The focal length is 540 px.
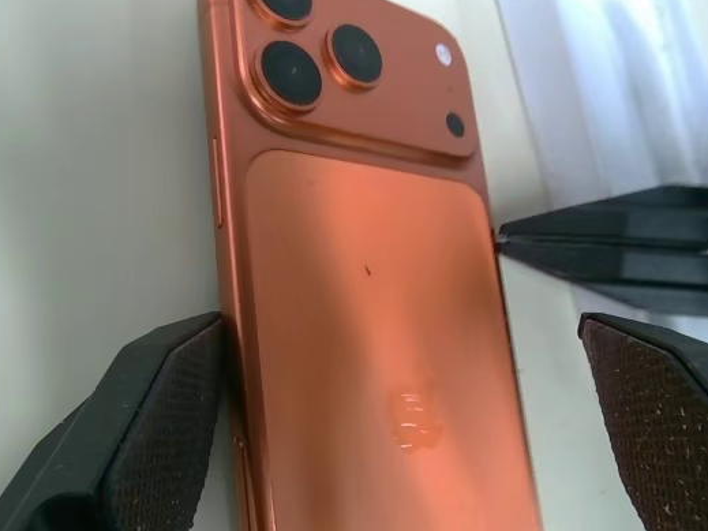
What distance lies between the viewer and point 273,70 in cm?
10.2

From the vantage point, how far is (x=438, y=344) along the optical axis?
114mm

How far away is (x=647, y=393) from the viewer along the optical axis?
0.078 metres

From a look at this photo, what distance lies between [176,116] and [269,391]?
58 millimetres

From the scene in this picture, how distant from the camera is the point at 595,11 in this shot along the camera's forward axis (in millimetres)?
217

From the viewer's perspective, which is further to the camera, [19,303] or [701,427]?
[19,303]

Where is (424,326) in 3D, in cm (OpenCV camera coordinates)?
(1.5, 1.3, 11.3)

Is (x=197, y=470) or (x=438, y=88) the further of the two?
(x=438, y=88)

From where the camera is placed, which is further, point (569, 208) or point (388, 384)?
point (569, 208)

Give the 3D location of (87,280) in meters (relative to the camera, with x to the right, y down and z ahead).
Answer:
(-0.046, 0.003, 0.092)

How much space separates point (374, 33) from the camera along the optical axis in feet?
0.400

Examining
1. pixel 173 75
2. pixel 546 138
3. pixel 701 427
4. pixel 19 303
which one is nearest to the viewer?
pixel 701 427

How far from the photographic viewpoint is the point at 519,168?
0.556 ft

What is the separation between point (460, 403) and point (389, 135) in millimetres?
60

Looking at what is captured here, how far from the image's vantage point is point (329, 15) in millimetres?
114

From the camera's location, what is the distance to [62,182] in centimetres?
9.3

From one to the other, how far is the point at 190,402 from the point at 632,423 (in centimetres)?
6.8

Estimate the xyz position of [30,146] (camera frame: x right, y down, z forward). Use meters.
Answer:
(-0.055, -0.020, 0.092)

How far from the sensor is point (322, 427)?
93 millimetres

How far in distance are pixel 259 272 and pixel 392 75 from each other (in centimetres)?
5.9

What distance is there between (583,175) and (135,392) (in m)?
0.158

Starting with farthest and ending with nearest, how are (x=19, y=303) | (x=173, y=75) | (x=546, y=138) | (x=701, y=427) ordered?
(x=546, y=138)
(x=173, y=75)
(x=19, y=303)
(x=701, y=427)

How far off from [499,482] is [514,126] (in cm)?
11.0
